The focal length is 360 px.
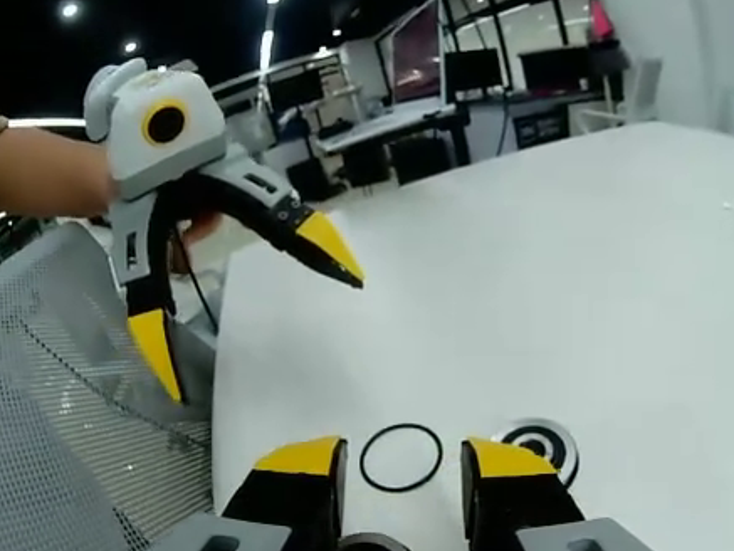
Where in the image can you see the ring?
(400, 457)

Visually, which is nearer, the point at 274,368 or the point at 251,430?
the point at 251,430

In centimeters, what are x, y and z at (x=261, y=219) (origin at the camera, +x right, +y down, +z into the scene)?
(-6.3, -3.2, 20.1)

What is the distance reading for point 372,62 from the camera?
4166 millimetres

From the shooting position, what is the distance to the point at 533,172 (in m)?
0.512

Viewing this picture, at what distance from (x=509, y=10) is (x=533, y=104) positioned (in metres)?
2.185

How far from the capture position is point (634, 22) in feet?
3.966

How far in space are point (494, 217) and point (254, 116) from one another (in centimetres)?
449.2

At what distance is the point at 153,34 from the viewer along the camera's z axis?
2.559 meters

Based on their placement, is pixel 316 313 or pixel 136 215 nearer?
pixel 136 215

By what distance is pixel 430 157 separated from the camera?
7.525 feet

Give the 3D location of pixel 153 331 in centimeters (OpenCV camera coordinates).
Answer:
(-10.5, 2.8, 15.1)

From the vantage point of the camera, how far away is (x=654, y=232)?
10.52 inches

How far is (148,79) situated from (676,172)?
2.120 feet

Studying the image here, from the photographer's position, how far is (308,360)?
261 mm

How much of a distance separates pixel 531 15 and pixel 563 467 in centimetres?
399.2

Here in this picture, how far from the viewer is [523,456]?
0.082 metres

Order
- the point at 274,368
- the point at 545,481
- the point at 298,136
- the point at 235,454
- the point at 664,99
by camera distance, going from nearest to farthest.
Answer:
the point at 545,481 → the point at 235,454 → the point at 274,368 → the point at 664,99 → the point at 298,136
